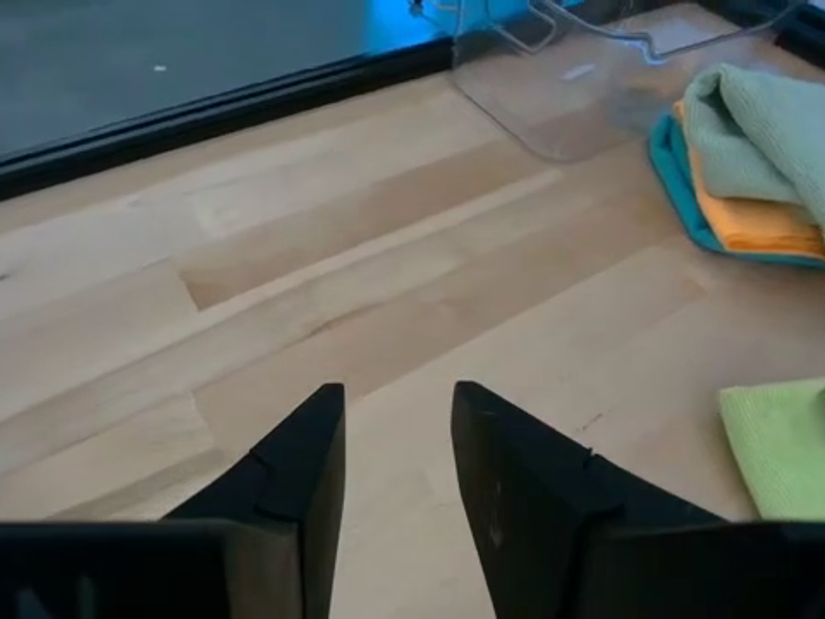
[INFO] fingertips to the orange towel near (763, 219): 37 cm
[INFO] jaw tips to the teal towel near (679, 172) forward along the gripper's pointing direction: 33 cm
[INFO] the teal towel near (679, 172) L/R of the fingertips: Right
